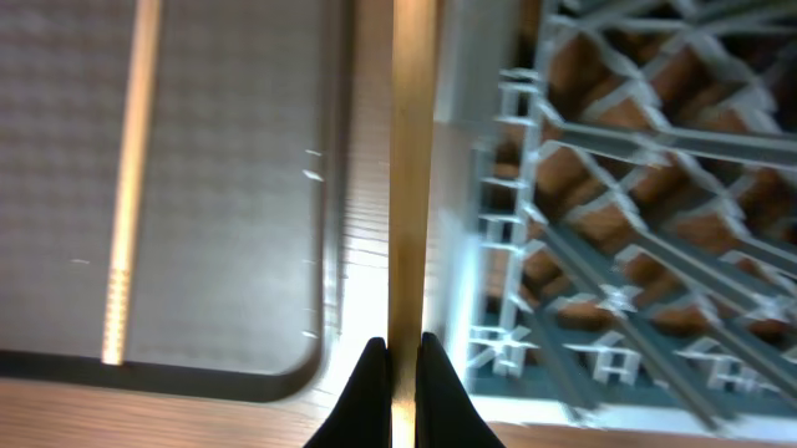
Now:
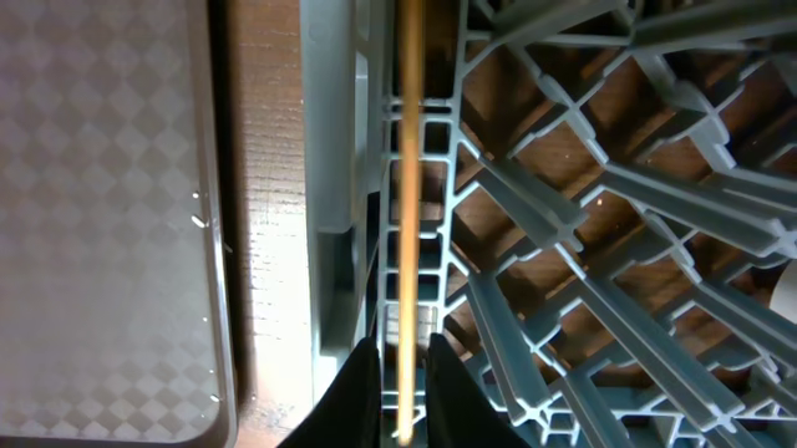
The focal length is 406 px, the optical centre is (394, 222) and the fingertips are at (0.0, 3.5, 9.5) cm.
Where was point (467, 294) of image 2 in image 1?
[541, 237]
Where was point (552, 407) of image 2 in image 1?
[613, 347]
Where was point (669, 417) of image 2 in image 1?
[713, 358]
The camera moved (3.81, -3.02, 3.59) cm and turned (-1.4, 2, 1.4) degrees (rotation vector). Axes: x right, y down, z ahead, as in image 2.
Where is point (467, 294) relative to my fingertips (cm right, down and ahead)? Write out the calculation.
Same point in image 1: (541, 237)
Lens distortion: small
With the camera's turn undone = (541, 237) rotated by (1.4, -2, -1.4) degrees = (525, 224)
Shift in y = 224 - 294 = -70 px
Pixels from centre = 224 - 222 = 2 px
Depth = (focal length · move down - pixels from centre · move ahead) / shift = (406 · (-3.02) - 2 · 3.59) / (-70) = (-1226.12 - 7.18) / (-70) = -1233.3 / (-70) = 17.6 cm
Right of the camera = (x - centre x) · depth / focal length = (467 - 394) · 17.6 / 406 = 3.2 cm
Down from the camera = (y - centre y) · depth / focal length = (294 - 222) · 17.6 / 406 = 3.1 cm
From the fingertips = (right, down, depth) - fingertips = (3.2, 3.1, 17.6) - (0.0, 3.5, 9.5) = (3.2, -0.4, 8.1) cm
Would the fingertips close on that exact spot? no
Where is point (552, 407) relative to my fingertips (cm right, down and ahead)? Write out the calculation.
Same point in image 1: (613, 347)
Lens distortion: small
With the camera's turn undone = (613, 347) rotated by (1.4, -2, -1.4) degrees = (596, 329)
Shift in y = 329 - 407 = -78 px
Pixels from centre = 329 - 222 = 107 px
Depth = (focal length · move down - pixels from centre · move ahead) / shift = (406 · (-3.02) - 107 · 3.59) / (-78) = (-1226.12 - 384.13) / (-78) = -1610.25 / (-78) = 20.6 cm
Right of the camera = (x - centre x) · depth / focal length = (552 - 394) · 20.6 / 406 = 8.0 cm
Down from the camera = (y - centre y) · depth / focal length = (407 - 222) · 20.6 / 406 = 9.4 cm
From the fingertips = (right, down, depth) - fingertips = (8.0, 9.4, 20.6) - (0.0, 3.5, 9.5) = (8.0, 5.9, 11.1) cm
Would the fingertips close on that exact spot? no
